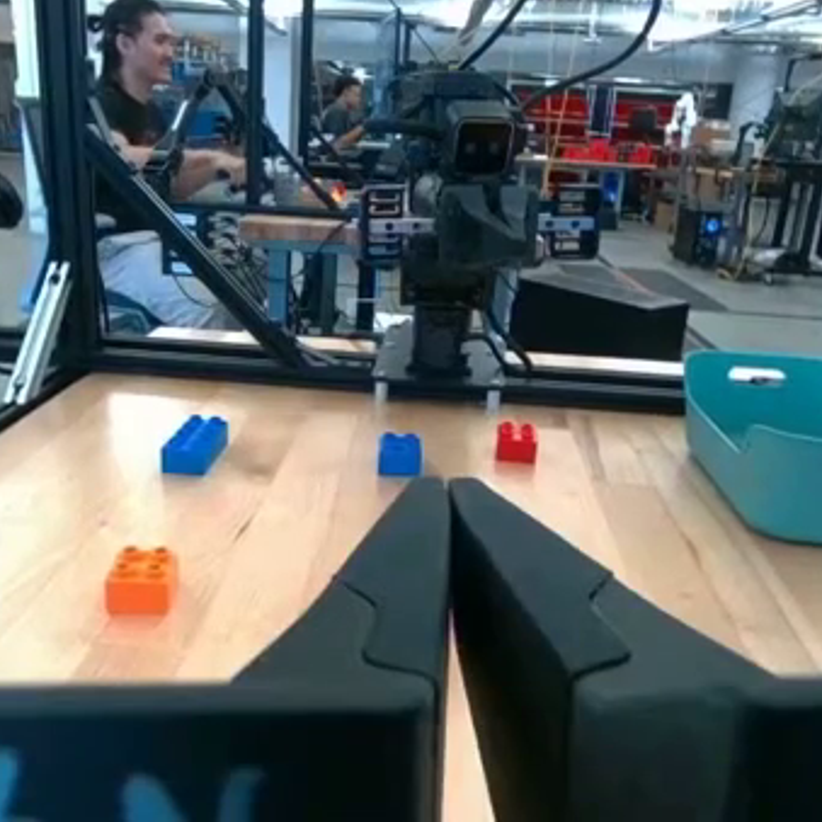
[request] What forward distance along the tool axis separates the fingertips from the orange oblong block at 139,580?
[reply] 25.3 cm
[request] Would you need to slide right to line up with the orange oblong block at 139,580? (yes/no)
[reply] No
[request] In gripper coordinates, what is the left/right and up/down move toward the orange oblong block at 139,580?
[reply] Left: 13.7 cm, down: 18.5 cm
